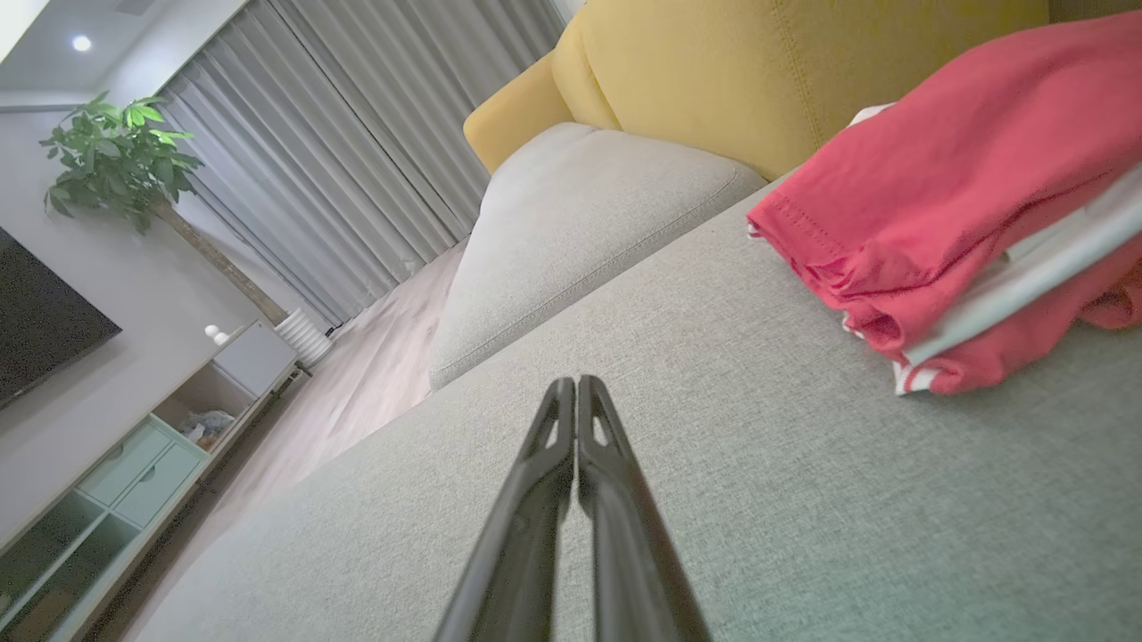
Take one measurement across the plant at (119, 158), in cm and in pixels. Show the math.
Real size ≈ 65.0 cm
Edge pixels: (107, 211), (133, 102)
Size in pixels = √((133 - 107)² + (211 - 102)²) = 112 px
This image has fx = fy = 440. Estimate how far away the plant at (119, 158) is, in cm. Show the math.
Depth = focal length · real size / size in pixels = 440 · 65.0 / 112 = 255.4 cm
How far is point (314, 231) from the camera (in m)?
3.466
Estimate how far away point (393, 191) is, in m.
3.399
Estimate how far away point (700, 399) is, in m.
0.219
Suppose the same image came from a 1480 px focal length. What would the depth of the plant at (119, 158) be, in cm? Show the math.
Depth = focal length · real size / size in pixels = 1480 · 65.0 / 112 = 858.9 cm
